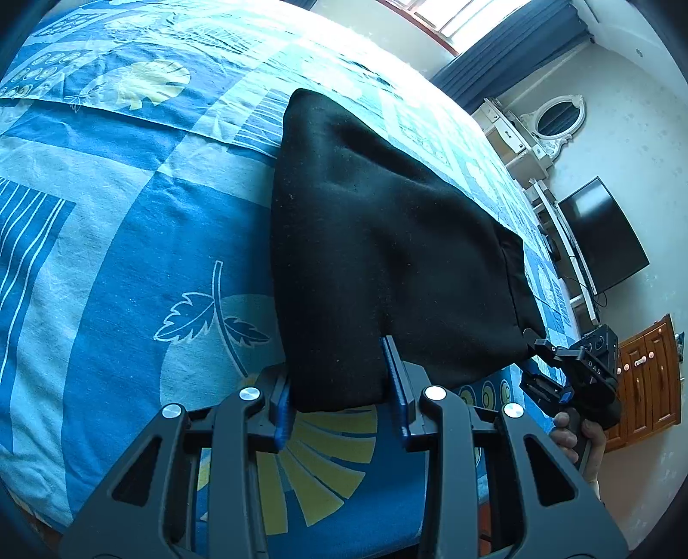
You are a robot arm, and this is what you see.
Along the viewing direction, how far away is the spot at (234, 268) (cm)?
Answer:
14.3 centimeters
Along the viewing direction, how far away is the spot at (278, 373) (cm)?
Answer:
9.4 centimeters
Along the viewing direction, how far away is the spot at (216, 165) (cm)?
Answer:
16.7 centimeters
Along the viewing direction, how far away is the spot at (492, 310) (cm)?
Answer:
19.7 centimeters
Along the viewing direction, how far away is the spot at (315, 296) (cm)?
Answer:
10.5 centimeters
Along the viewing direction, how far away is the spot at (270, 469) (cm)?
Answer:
10.2 centimeters
